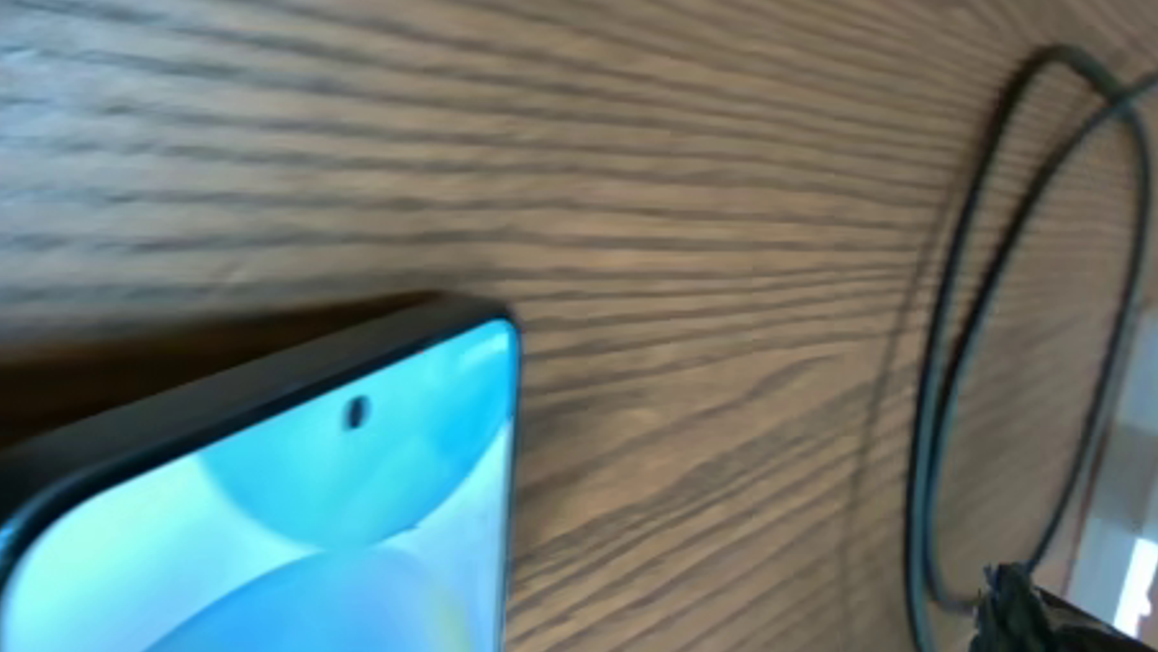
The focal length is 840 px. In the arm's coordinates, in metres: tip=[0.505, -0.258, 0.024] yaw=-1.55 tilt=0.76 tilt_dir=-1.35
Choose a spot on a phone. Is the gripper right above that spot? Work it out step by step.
Phone: pixel (214, 576)
Where the gripper would land: (471, 541)
Error right in the image ~ -0.035 m
Error up in the image ~ 0.015 m (measured in the arm's xy plane; from this camera angle, the point appears below the landing spot)
Image right, in the arm's axes = (cos(yaw), sin(yaw)) = (cos(-1.55), sin(-1.55)) = (0.021, -1.000)
Image up, in the arm's axes = (-sin(yaw), cos(yaw)) = (1.000, 0.021)
Move = error right * image right + error up * image up = -0.035 * (0.021, -1.000) + 0.015 * (1.000, 0.021) = (0.014, 0.035) m
Target = tip + move = (0.505, -0.258) + (0.014, 0.035) = (0.519, -0.223) m
Distance to move = sqrt(0.014**2 + 0.035**2) = 0.038 m
Lined up (within 0.02 m)? 0.038 >= 0.02, so no
